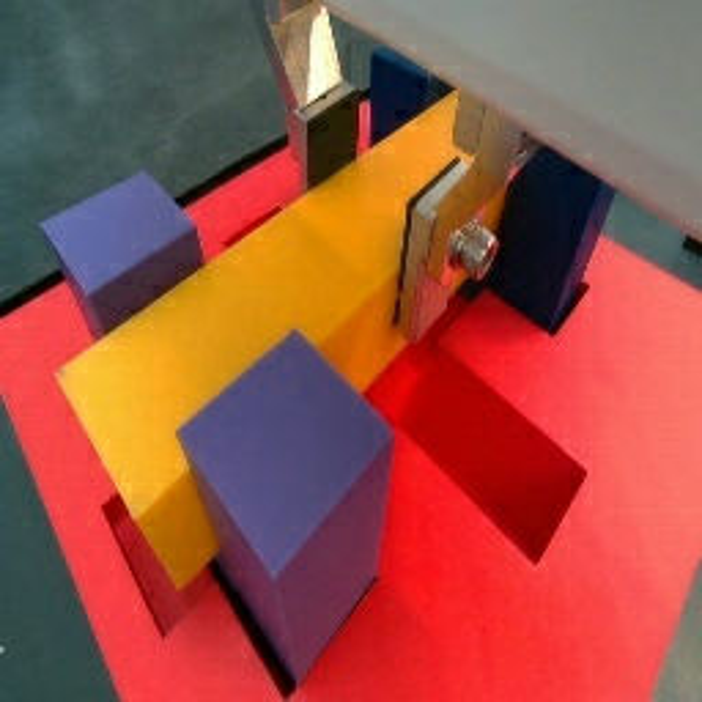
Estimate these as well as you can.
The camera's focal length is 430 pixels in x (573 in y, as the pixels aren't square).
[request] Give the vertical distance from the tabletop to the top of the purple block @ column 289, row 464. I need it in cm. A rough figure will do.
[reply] Its top is 6 cm up.
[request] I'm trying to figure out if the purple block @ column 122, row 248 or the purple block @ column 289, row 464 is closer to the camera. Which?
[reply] Going with the purple block @ column 289, row 464.
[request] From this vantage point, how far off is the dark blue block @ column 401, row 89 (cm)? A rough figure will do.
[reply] The dark blue block @ column 401, row 89 sits about 18 cm away.
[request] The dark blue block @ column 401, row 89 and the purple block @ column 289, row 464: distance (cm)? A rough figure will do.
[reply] Around 15 cm.
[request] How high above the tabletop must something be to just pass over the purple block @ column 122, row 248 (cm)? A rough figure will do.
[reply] It reaches 6 cm.
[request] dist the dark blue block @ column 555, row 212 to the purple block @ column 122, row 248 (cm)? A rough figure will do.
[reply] approx 14 cm
